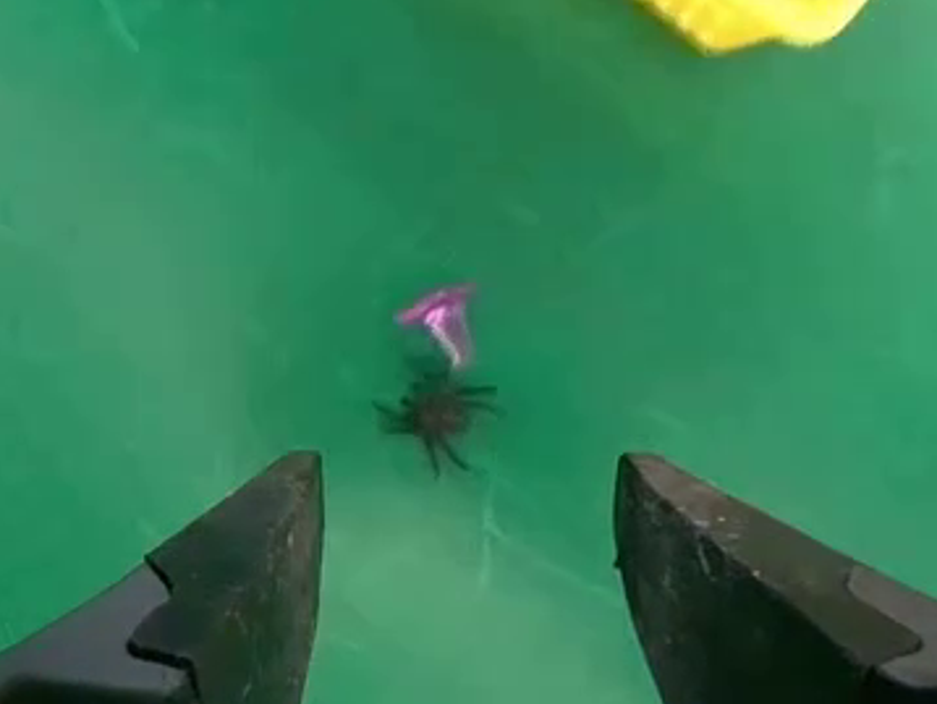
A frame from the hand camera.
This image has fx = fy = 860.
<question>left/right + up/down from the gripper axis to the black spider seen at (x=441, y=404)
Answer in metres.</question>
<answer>left 0.002 m / down 0.039 m</answer>
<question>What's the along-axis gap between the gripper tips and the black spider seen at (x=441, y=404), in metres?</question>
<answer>0.120 m</answer>
